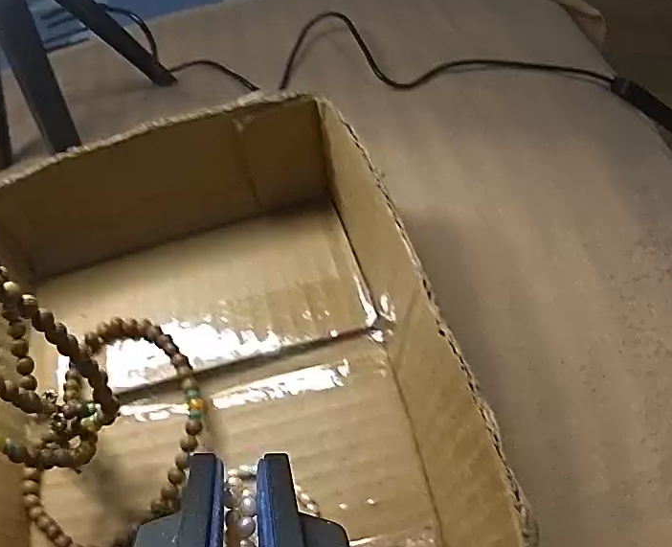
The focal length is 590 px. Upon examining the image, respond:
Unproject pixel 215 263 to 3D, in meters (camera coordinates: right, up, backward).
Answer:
(-0.054, 0.005, -0.261)

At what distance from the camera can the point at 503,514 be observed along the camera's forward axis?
13.5 centimetres

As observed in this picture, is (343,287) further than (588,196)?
No

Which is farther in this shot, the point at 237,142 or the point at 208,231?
the point at 208,231

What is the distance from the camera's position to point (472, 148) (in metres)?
0.298

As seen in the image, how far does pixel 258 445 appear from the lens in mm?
208

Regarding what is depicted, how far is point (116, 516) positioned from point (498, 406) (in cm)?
14.8

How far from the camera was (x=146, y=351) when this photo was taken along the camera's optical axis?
0.234 m

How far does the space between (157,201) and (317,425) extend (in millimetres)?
125

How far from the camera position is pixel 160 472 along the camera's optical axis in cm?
20.4

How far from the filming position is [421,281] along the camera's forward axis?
0.175m

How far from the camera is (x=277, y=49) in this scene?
37.6 cm

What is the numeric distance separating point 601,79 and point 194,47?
27.9 centimetres

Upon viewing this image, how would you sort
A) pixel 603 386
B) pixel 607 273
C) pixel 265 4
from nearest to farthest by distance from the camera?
1. pixel 603 386
2. pixel 607 273
3. pixel 265 4

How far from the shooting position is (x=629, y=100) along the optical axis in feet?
1.056

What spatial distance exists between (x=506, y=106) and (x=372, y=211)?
0.505ft

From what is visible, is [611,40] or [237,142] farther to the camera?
[611,40]

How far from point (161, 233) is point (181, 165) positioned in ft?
0.126

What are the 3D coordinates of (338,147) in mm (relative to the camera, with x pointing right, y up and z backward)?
(2, 50, -233)

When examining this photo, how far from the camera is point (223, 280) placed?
255 mm

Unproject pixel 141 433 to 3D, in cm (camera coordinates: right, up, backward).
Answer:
(-7.5, -6.2, -21.4)

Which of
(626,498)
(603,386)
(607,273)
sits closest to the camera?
(626,498)

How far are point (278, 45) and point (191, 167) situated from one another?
6.68 inches
